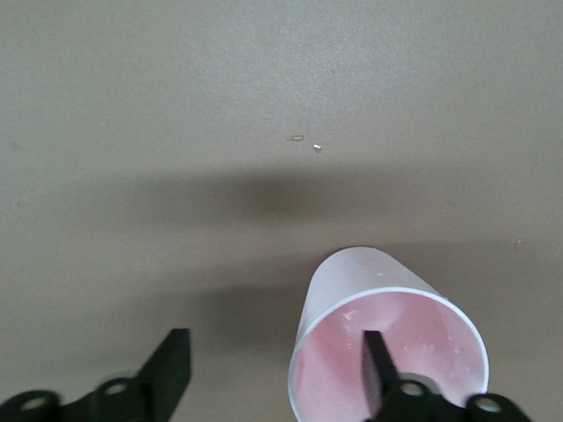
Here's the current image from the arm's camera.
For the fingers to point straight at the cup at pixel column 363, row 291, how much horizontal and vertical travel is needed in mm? Right by 32 mm, up by 32 mm
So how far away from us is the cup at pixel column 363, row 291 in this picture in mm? Approximately 137 mm
